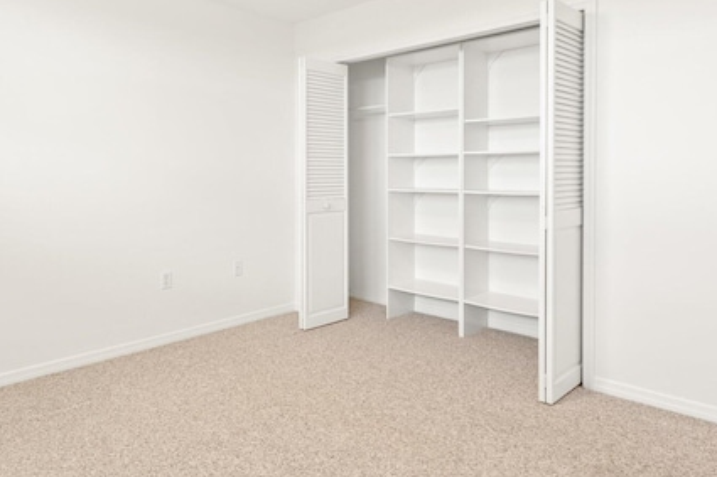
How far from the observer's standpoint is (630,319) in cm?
318

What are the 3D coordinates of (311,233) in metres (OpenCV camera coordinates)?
(-0.39, -0.04, 4.35)

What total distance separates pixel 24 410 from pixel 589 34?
3.76m

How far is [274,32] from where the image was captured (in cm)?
467

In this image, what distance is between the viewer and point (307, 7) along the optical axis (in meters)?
4.36

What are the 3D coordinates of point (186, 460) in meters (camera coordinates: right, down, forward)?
(-0.76, 0.97, 2.36)

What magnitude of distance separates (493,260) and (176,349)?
8.25 feet

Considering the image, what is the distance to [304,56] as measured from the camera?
15.1ft

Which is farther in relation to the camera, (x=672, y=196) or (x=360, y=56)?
(x=360, y=56)

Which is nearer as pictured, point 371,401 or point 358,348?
point 371,401

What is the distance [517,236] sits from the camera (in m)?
4.24

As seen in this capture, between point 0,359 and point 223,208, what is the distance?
1.87 m

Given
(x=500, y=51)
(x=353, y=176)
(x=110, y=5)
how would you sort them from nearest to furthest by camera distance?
(x=110, y=5)
(x=500, y=51)
(x=353, y=176)

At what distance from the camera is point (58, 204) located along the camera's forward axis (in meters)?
3.33

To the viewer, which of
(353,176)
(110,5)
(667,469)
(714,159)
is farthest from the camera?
(353,176)

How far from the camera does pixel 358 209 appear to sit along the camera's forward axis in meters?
5.35

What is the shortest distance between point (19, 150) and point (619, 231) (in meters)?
3.55

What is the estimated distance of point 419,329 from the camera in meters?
4.41

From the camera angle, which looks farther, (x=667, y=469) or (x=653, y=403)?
(x=653, y=403)

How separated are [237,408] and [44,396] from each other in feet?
3.74

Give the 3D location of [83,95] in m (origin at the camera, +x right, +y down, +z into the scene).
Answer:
(-1.81, -0.94, 3.40)

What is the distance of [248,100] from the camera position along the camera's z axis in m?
4.47

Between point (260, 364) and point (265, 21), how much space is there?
2903 millimetres
